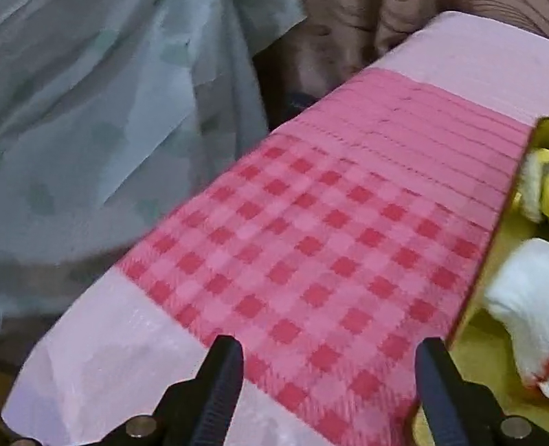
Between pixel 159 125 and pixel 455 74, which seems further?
pixel 159 125

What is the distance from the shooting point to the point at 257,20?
74.9 cm

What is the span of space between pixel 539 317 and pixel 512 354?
0.04 meters

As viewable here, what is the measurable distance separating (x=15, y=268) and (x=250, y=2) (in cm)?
61.1

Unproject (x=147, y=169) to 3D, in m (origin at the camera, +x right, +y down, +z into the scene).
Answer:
(-0.210, -0.087, 0.668)

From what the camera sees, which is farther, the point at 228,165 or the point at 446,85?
the point at 228,165

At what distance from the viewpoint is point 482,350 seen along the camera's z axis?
0.19m

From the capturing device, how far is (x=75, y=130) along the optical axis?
601mm

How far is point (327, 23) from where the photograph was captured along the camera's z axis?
2.192 ft

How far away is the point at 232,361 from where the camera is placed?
11.1cm

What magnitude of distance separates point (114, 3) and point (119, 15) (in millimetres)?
21

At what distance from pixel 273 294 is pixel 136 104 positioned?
1.684 feet

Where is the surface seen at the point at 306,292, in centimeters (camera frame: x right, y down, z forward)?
(1.8, 3.9, 23.2)

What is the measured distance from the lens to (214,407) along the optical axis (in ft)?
0.30

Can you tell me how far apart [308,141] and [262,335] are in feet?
0.53

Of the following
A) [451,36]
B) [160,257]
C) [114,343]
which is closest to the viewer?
[114,343]

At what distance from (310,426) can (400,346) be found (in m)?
0.06

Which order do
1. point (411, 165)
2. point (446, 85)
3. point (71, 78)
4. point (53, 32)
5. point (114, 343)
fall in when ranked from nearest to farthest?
point (114, 343)
point (411, 165)
point (446, 85)
point (53, 32)
point (71, 78)

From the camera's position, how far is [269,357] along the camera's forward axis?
211 millimetres

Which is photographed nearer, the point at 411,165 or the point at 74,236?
the point at 411,165

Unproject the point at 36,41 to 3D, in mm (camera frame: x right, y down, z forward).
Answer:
(-345, -254, 491)

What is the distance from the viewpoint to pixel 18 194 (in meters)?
0.56

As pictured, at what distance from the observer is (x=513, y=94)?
333 millimetres
